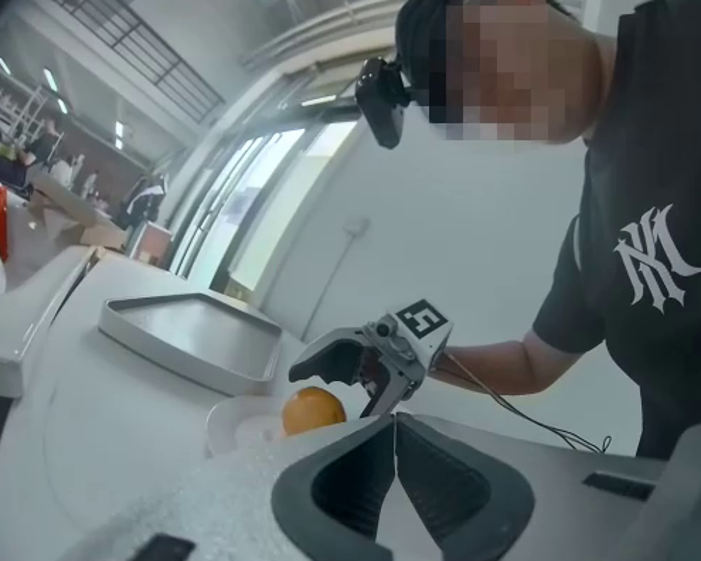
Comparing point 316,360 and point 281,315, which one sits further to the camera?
point 281,315

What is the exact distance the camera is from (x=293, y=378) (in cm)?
21.7

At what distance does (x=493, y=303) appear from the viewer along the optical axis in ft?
1.930

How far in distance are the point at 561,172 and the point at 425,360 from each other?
3.474 feet

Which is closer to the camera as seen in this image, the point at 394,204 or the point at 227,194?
the point at 394,204

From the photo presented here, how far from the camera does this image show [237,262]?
67.27 inches

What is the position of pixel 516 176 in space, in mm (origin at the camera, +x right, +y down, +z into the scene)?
(666, -461, 700)

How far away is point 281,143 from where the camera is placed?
85.45 inches

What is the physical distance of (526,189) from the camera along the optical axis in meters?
0.665

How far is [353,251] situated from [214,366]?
0.712 meters

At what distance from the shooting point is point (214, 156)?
2864 mm

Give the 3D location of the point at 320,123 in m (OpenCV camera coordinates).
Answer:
(-0.332, -1.561, 1.945)

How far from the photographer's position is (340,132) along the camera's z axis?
1.780 metres

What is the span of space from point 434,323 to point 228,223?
2207 millimetres

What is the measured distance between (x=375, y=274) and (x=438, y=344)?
58.7 centimetres

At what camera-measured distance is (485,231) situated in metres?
0.683

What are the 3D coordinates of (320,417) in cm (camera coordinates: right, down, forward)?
(-3.2, 13.1, 18.3)

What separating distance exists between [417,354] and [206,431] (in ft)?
0.807

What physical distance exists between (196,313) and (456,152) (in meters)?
1.155

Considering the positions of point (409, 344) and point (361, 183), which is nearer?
point (409, 344)

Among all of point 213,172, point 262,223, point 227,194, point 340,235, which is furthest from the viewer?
point 213,172

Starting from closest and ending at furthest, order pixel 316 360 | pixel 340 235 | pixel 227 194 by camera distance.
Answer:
pixel 316 360 < pixel 340 235 < pixel 227 194

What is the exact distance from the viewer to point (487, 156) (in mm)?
789
